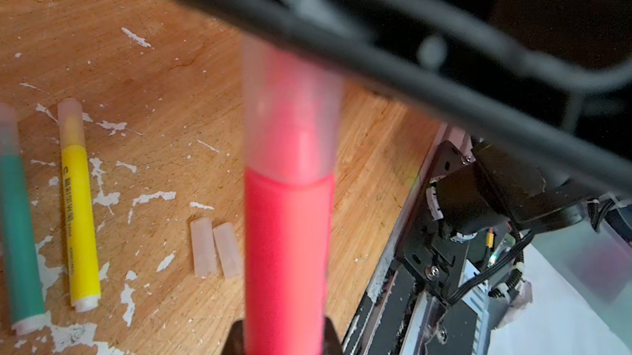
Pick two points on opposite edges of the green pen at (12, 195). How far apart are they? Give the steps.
Real size ≈ 13.4 cm
Opposite edges: (0, 103), (30, 332)
Size in the image = √((30 - 0)² + (332 - 103)²) = 231 px
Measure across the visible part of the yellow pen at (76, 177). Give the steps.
Real size ≈ 13.4 cm
Opposite edges: (70, 98), (86, 310)
Size in the image = √((86 - 70)² + (310 - 98)²) = 213 px
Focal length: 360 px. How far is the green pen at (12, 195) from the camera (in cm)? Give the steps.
Depth = focal length · real size / size in the image = 360 · 13.4 / 231 = 20.9 cm
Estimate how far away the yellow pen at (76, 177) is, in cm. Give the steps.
Depth = focal length · real size / size in the image = 360 · 13.4 / 213 = 22.6 cm
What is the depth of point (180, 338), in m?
0.229
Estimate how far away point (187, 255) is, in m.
0.255
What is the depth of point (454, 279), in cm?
35.6
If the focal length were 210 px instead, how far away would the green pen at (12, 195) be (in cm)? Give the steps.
Depth = focal length · real size / size in the image = 210 · 13.4 / 231 = 12.2 cm
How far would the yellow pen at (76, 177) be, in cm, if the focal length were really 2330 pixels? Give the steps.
Depth = focal length · real size / size in the image = 2330 · 13.4 / 213 = 146.6 cm
